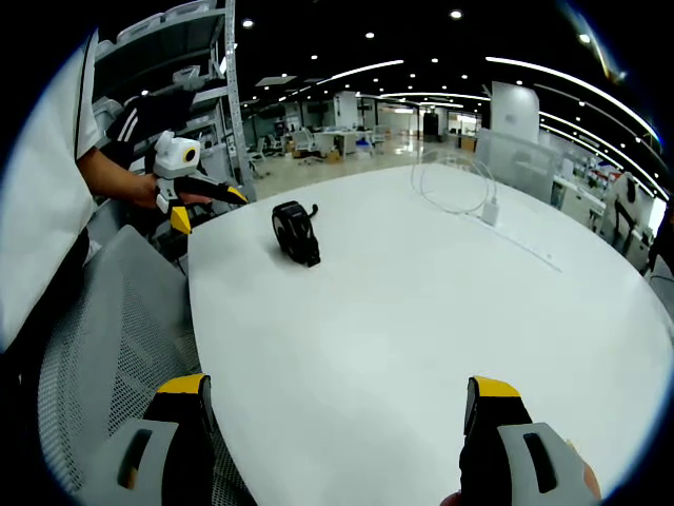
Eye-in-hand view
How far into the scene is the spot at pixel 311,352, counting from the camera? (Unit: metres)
0.219 m
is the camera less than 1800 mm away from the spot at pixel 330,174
no
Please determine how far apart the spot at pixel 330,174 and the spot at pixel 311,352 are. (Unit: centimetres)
327.0 cm
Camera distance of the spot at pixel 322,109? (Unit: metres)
4.816 m
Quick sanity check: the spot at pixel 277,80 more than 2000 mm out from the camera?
yes
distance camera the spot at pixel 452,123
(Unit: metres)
4.386 m
